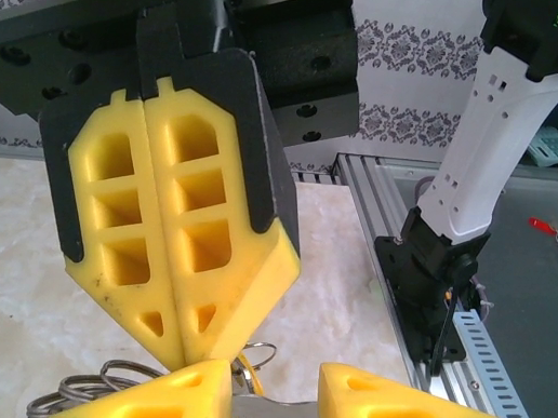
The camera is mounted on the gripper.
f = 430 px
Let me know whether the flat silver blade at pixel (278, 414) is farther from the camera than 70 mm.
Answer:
yes
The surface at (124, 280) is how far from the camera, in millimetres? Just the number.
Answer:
97
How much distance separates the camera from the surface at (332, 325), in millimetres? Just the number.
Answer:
516
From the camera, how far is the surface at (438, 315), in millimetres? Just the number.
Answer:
535
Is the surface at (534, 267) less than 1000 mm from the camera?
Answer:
yes
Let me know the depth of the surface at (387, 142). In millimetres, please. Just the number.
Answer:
789
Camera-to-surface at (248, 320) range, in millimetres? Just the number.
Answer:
97
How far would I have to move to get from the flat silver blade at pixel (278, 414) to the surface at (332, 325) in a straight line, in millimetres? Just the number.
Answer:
416
